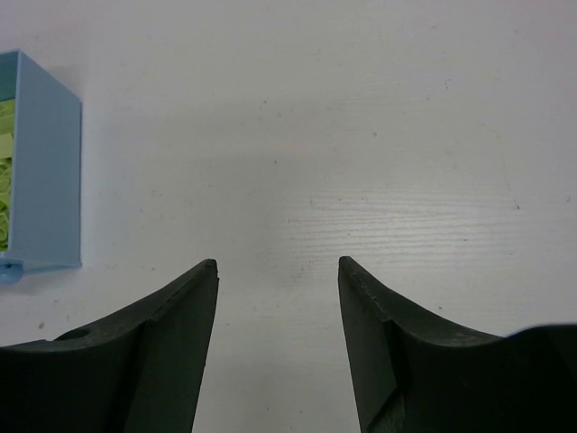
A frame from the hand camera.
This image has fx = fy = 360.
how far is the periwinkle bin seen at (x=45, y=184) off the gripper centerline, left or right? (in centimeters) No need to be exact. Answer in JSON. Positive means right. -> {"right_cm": -19}
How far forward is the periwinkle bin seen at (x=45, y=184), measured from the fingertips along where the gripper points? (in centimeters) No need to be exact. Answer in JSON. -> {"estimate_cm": 12}
